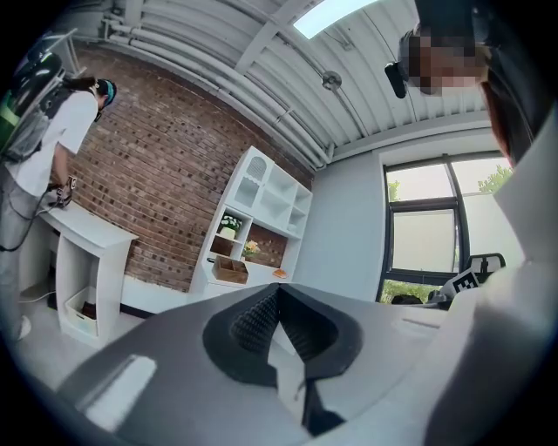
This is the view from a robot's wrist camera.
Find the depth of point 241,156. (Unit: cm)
Around 139.2 cm
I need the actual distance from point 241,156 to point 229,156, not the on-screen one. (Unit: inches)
Around 5.6 in
